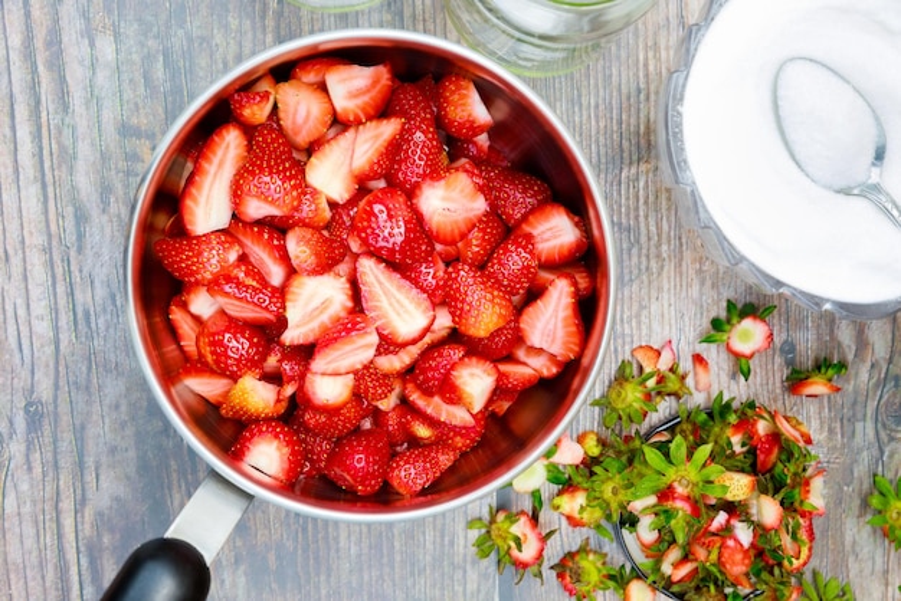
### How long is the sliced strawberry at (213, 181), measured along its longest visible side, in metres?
Approximately 0.044m.

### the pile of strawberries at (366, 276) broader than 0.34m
No.

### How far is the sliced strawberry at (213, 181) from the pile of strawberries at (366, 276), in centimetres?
Approximately 6.6cm.

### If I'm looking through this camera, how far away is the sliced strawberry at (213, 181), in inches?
Approximately 20.9in.

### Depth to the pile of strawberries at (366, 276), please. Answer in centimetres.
Approximately 53.8cm.

